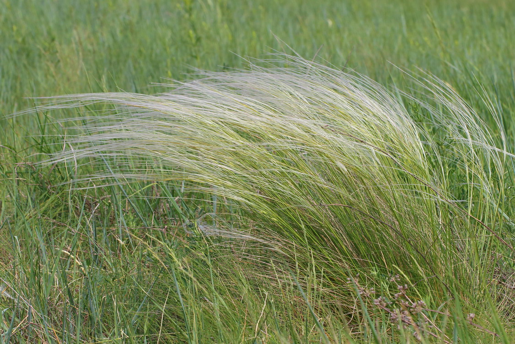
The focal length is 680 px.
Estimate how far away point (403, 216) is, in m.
1.214
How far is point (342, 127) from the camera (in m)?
1.257
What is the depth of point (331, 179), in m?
1.251
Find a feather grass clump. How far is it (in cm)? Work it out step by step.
Location: (318, 165)
Edge pixels: (52, 103), (499, 208)
Size in the image = sqrt((499 - 52)**2 + (208 - 103)**2) = 459 px
Actual size ~ 85.0 cm
Depth = focal length * actual size / size in the image = 680 * 85.0 / 459 = 125.9 cm
